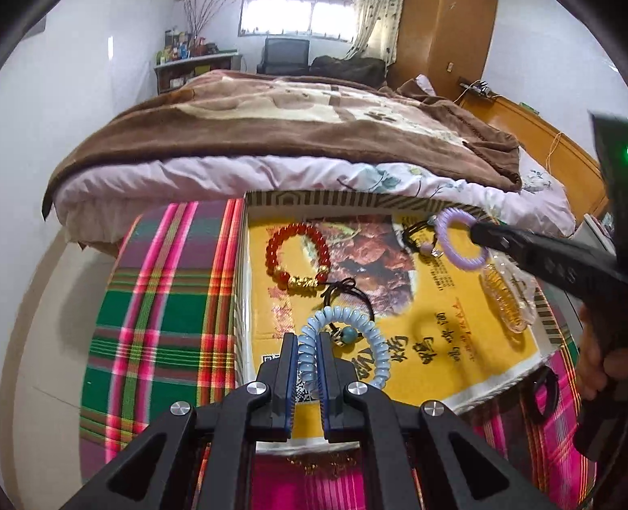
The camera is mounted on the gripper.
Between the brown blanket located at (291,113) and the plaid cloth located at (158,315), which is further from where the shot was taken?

brown blanket

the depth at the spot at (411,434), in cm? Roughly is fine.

6

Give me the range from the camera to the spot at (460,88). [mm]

1426

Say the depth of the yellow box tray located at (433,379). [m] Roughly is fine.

0.16

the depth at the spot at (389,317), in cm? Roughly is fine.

20

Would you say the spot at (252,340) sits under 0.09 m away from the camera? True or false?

False

